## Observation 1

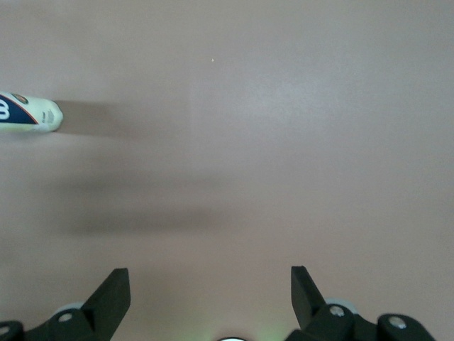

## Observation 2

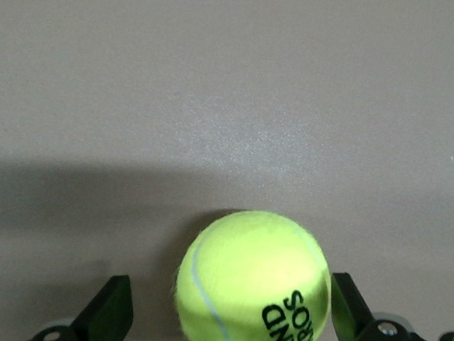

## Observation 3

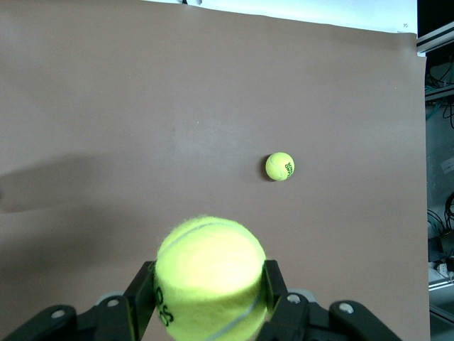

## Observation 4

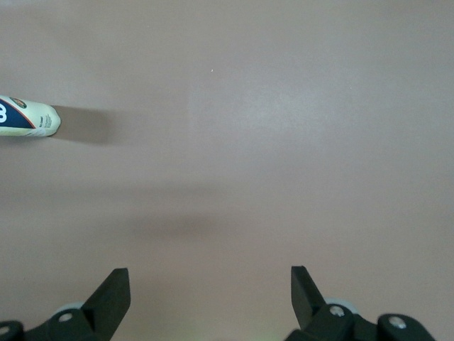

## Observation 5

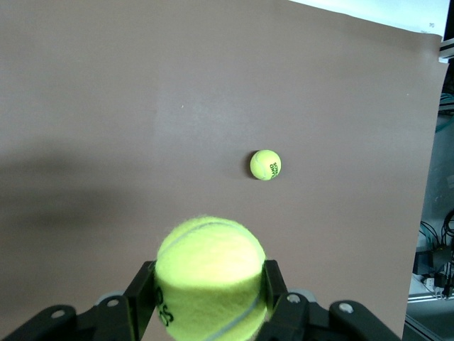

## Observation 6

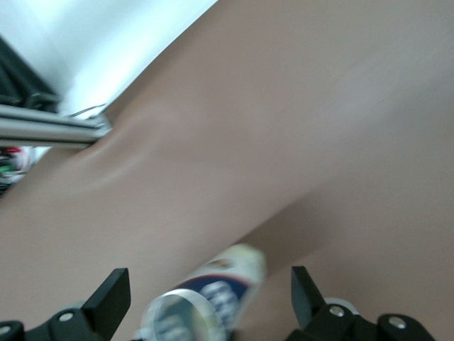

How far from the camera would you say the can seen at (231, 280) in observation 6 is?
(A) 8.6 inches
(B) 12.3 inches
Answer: B
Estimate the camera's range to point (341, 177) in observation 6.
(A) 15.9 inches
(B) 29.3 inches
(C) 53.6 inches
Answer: A
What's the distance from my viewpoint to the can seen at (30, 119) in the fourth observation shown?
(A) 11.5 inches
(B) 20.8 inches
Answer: B
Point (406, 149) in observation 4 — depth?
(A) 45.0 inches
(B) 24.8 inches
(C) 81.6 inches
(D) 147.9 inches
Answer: B
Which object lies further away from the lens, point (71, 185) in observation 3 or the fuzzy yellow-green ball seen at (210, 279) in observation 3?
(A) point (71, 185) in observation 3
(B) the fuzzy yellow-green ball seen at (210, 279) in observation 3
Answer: A
